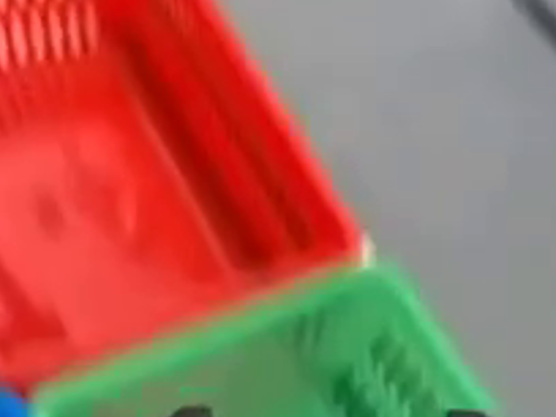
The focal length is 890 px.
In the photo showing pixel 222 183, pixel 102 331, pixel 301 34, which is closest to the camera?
pixel 102 331

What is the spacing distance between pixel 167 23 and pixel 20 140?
0.07 meters

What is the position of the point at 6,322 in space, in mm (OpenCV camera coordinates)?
(-84, 35, 270)

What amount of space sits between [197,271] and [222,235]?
0.02m

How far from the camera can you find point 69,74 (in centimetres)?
33.2

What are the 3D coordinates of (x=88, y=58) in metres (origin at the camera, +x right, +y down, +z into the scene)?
(-0.072, -0.056, 0.338)

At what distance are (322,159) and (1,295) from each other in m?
1.24

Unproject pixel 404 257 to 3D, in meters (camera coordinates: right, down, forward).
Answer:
(0.202, 0.080, 1.433)

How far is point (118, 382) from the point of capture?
210 mm

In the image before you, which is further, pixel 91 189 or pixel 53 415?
pixel 91 189

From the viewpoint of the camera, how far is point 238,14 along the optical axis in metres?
1.66

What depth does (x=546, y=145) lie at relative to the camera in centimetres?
168.4

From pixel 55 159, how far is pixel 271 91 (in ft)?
0.27

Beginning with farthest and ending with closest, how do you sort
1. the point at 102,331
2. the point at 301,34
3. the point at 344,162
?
the point at 301,34
the point at 344,162
the point at 102,331

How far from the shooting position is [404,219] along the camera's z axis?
1.48 metres

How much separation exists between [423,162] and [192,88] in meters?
1.29

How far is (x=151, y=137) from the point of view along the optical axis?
32.8cm

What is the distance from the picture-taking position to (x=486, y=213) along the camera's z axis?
5.061ft

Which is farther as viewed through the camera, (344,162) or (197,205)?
(344,162)

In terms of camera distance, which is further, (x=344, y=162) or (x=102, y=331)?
(x=344, y=162)

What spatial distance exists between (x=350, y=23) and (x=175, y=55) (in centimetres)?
145.1

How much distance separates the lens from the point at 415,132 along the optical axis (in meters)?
1.60

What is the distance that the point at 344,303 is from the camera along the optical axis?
9.88 inches
